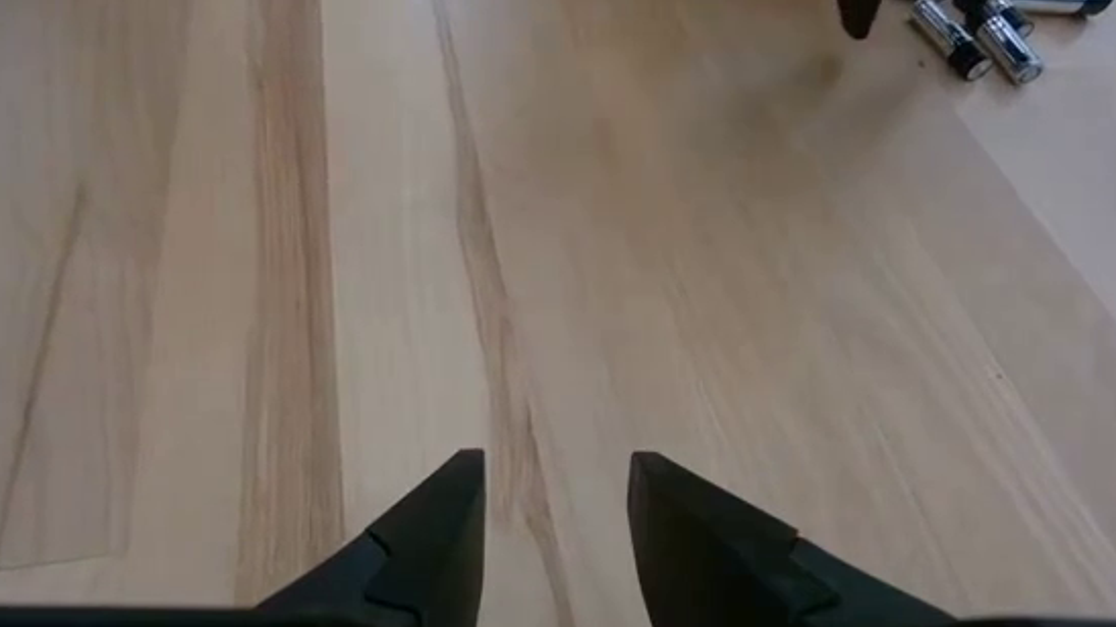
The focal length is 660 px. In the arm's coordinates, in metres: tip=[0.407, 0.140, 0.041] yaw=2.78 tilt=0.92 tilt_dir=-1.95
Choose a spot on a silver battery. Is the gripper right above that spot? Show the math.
Silver battery: at (1005, 45)
Going straight down, the gripper lands at: (540, 544)
Error right in the image ≈ 0.186 m
Error up in the image ≈ 0.196 m
Image right, in the arm's axes = (cos(yaw), sin(yaw)) = (cos(2.78), sin(2.78)) = (-0.935, 0.354)
Image up, in the arm's axes = (-sin(yaw), cos(yaw)) = (-0.354, -0.935)
Move = error right · image right + error up · image up = 0.186 · (-0.935, 0.354) + 0.196 · (-0.354, -0.935) = (-0.243, -0.117) m
New position = tip + move = (0.407, 0.140) + (-0.243, -0.117) = (0.164, 0.023) m
Length of the move = √((-0.243)² + (-0.117)²) = 0.270 m
Lined up (within 0.02 m)? 0.270 ≥ 0.02, so no
